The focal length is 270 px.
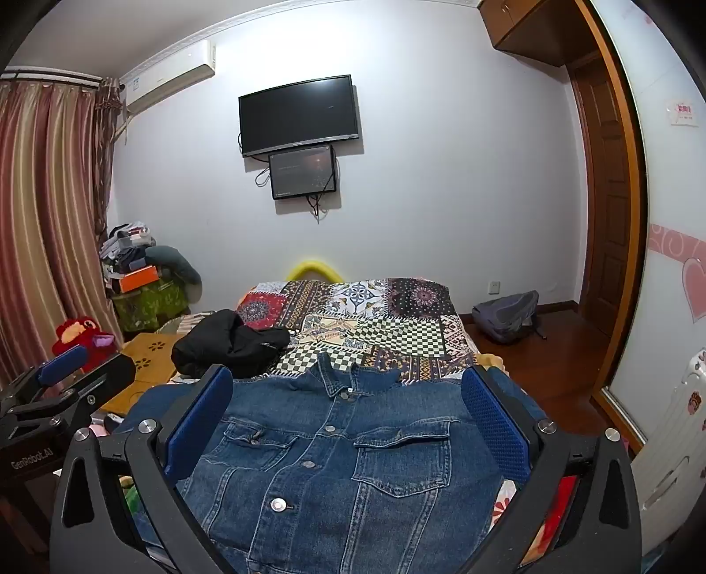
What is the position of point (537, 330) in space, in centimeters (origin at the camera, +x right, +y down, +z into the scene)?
(131.4, 25.6, 149.3)

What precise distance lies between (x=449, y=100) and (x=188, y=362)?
1884 mm

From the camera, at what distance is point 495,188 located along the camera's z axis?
1479 millimetres

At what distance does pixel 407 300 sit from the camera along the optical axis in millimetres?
926

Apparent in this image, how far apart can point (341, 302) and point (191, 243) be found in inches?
55.21

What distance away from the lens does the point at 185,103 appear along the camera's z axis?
1.368 meters

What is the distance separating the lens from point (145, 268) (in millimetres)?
1348

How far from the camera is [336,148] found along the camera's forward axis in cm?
147.3

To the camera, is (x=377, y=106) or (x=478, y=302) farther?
(x=478, y=302)

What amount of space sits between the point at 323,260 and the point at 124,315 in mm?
1446

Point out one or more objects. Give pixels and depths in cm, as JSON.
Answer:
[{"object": "grey backpack", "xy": [508, 318], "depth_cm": 144.3}]

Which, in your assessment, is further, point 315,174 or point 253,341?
point 315,174

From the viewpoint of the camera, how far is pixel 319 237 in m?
1.672

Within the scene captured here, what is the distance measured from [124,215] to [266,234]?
136.0 centimetres

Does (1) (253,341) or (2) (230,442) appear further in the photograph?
(1) (253,341)

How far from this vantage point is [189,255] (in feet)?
5.741

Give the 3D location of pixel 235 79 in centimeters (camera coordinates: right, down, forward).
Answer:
(-73.3, -144.8, 131.2)

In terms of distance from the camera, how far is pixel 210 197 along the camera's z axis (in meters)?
1.608
